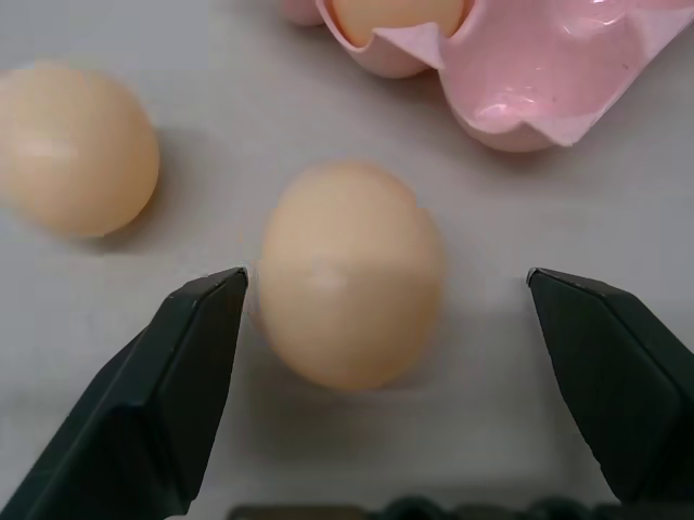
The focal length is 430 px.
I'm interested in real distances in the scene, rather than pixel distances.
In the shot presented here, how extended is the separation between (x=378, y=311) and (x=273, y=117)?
0.085 metres

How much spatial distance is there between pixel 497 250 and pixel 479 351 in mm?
28

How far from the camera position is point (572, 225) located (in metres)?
0.114

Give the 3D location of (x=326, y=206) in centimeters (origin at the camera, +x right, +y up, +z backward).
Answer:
(-0.4, 1.1, -8.3)

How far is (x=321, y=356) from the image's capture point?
0.077 metres

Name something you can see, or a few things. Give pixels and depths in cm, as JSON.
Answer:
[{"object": "egg carton", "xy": [542, 76], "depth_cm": 12.4}]

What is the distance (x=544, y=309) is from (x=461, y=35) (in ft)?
0.262

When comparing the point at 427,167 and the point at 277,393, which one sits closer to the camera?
the point at 277,393

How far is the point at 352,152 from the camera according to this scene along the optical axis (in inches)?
5.00

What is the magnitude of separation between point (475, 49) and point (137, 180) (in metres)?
0.099

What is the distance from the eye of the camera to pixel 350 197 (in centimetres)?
8.5

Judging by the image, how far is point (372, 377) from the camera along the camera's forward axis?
0.264ft

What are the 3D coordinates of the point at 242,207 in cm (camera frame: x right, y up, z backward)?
(-2.9, 1.5, -11.9)

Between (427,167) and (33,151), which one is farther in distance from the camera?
(427,167)

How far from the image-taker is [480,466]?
0.086 meters

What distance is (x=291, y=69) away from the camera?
0.146m

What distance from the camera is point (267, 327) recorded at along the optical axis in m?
0.082

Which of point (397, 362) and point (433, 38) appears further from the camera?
point (433, 38)
